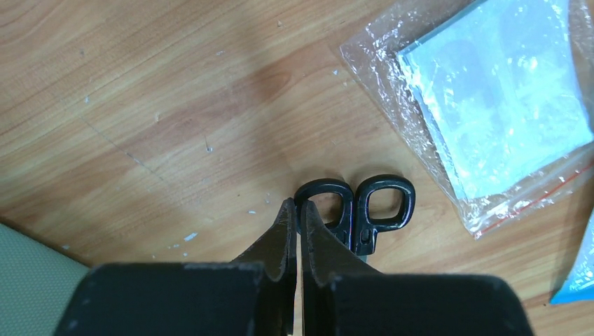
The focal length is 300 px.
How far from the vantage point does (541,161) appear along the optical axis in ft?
0.486

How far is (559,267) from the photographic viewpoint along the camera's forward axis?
187 millimetres

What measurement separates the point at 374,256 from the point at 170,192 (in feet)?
0.390

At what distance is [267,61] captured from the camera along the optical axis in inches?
5.07

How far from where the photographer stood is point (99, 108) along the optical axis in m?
0.135

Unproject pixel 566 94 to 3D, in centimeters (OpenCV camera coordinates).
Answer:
(11.8, -3.4, 13.4)

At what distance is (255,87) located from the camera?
13.3 cm

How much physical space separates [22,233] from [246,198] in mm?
123

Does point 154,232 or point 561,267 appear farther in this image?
point 561,267

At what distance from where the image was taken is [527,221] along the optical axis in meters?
0.172

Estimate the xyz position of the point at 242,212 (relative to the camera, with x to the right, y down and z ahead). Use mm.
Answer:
(-32, 22, 161)

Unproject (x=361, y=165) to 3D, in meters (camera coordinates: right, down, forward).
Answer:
(0.030, -0.003, 0.152)

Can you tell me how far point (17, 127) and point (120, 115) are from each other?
0.157 feet

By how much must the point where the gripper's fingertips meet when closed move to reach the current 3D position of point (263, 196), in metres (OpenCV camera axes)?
(-0.019, -0.004, 0.008)

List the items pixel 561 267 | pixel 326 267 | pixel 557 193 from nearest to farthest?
pixel 326 267
pixel 557 193
pixel 561 267

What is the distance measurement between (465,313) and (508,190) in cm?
15.4

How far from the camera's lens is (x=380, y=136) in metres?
0.145

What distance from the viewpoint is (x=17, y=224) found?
15.9 centimetres

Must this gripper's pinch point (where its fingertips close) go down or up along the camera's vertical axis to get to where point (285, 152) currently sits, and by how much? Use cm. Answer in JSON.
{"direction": "up", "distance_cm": 2.6}

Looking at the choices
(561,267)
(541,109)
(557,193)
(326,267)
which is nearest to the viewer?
(326,267)

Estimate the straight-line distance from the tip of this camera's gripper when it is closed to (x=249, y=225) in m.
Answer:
0.034

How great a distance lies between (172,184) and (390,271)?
0.135 m

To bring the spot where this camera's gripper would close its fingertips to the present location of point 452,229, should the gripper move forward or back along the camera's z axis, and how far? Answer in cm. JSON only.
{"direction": "forward", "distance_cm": 2.2}

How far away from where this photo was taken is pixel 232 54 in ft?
0.416

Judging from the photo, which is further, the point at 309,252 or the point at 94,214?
the point at 94,214

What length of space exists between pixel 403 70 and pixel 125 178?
0.140 meters
